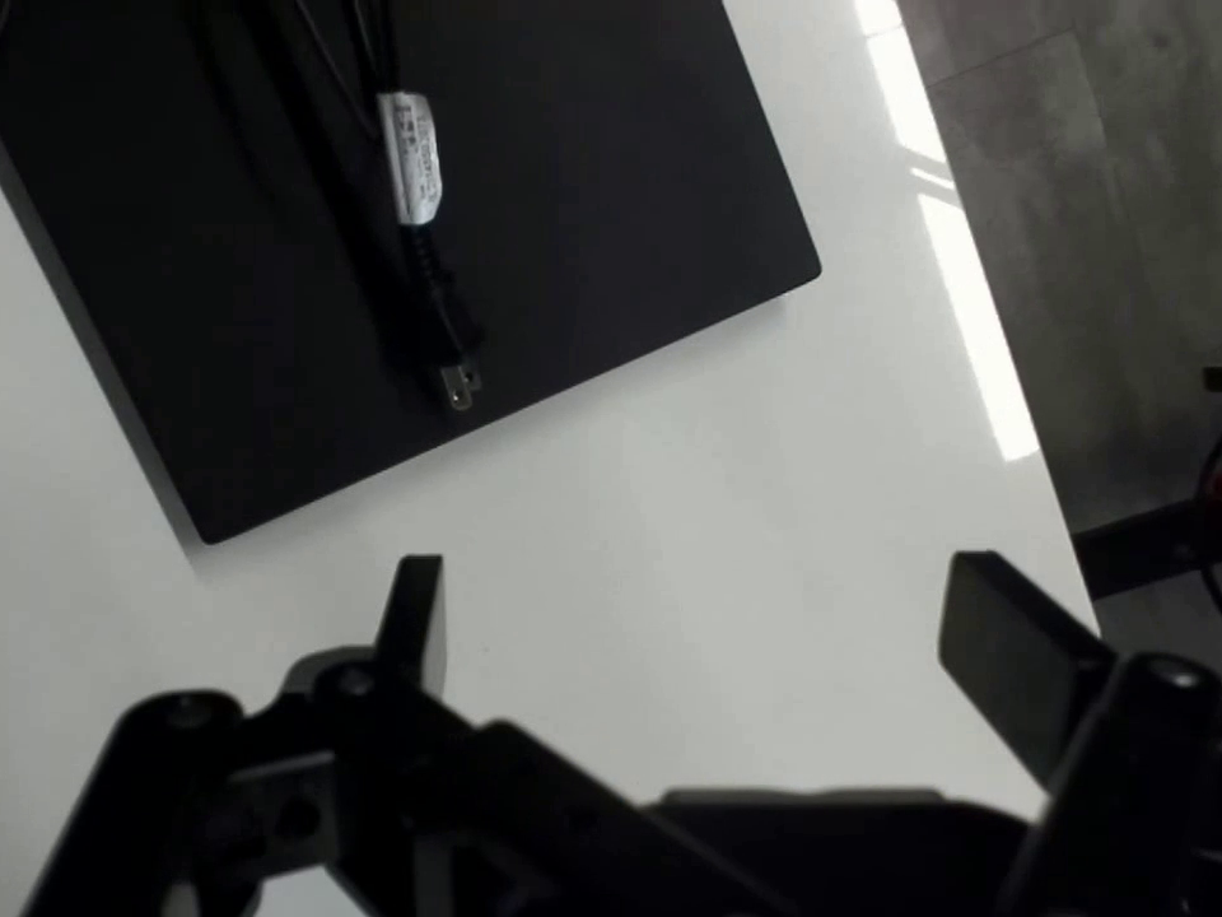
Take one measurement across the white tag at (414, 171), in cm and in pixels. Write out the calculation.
Actual span ≈ 3.6 cm
Edge pixels: (401, 91), (423, 224)
Span in pixels = √((423 − 401)² + (224 − 91)²) = 135 px
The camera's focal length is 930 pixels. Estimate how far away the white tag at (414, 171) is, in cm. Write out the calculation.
Distance from the camera = focal length × actual span ÷ span in pixels = 930 × 3.6 ÷ 135 = 24.8 cm
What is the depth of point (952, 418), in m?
0.34
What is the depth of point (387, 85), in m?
0.26
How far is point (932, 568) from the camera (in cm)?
34.4
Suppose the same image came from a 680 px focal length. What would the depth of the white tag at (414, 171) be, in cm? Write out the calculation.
Distance from the camera = focal length × actual span ÷ span in pixels = 680 × 3.6 ÷ 135 = 18.1 cm
